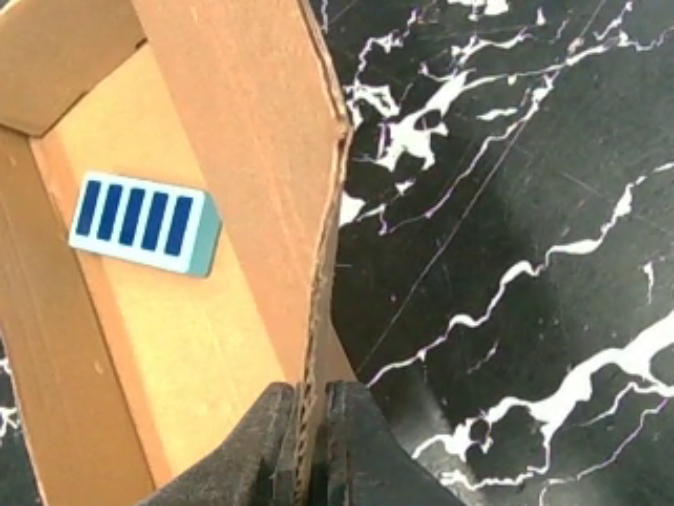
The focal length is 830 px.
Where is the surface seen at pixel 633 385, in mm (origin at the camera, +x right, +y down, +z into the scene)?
(82, 37, 225)

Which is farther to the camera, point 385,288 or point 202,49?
point 385,288

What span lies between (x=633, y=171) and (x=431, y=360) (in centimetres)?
8.1

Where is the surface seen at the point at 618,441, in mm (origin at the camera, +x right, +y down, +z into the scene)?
(78, 52, 224)

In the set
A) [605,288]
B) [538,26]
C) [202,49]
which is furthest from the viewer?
[538,26]

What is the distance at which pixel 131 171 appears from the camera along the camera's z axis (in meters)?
0.318

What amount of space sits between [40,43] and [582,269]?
209 millimetres

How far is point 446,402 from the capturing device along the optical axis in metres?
0.250

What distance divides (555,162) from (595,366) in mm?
62

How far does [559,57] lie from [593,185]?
0.042 m

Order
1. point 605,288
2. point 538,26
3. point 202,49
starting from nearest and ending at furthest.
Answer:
point 202,49, point 605,288, point 538,26

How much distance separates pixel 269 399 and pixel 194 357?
165 millimetres

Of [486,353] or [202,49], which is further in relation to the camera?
[486,353]

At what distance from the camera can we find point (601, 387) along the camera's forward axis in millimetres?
229

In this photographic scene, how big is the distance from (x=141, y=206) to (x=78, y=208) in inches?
1.21

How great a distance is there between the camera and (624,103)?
24.1 centimetres

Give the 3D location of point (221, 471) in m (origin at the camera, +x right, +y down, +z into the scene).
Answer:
(-0.014, 0.026, 0.098)

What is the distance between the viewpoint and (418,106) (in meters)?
0.273

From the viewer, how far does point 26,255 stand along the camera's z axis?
0.300 metres

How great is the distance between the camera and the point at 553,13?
0.256 m

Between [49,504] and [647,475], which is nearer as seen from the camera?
[647,475]

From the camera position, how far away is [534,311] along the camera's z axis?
0.242 m

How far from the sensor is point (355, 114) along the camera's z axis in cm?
28.3
